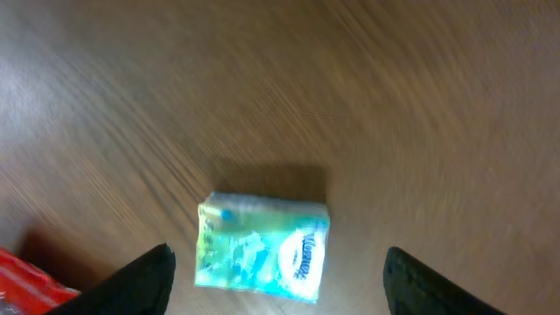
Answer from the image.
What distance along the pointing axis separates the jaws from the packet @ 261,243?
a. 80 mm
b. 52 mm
b
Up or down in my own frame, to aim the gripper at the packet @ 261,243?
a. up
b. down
b
